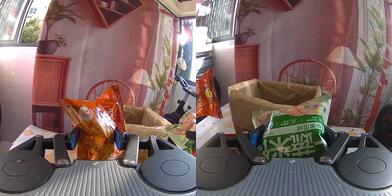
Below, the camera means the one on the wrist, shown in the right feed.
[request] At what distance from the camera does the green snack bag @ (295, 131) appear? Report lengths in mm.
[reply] 104 millimeters.
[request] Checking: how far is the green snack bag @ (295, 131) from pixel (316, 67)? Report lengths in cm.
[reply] 65.4 centimeters.
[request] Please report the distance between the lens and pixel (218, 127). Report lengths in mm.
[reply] 463 millimeters.
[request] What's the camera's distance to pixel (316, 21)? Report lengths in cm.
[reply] 57.7 centimeters.
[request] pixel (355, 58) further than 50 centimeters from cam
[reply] Yes.
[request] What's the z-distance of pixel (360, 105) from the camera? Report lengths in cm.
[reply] 80.0 centimeters.
